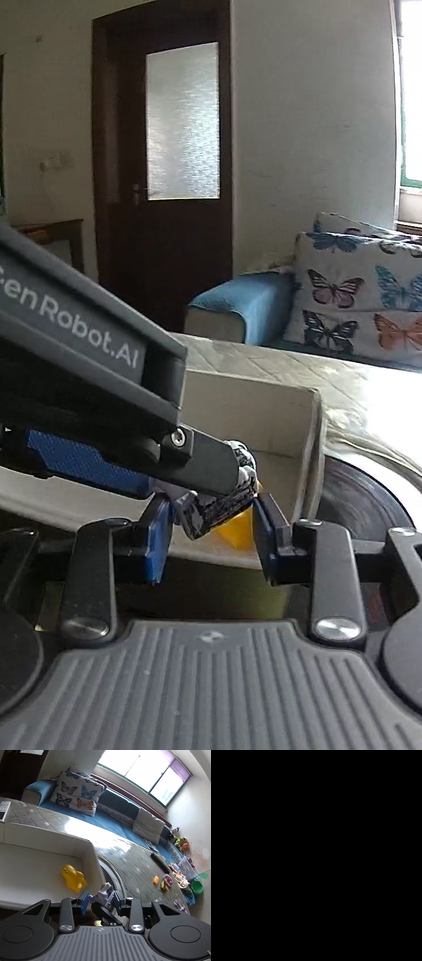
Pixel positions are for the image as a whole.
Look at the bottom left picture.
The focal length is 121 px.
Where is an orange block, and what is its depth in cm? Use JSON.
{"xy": [156, 880], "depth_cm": 50.2}
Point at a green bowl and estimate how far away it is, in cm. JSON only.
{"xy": [197, 887], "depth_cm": 149.5}
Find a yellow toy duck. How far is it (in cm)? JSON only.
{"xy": [74, 878], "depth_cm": 26.0}
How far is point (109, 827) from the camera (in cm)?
149.8
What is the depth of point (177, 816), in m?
2.231
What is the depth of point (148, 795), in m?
2.243
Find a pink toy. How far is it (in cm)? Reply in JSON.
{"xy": [168, 880], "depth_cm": 56.8}
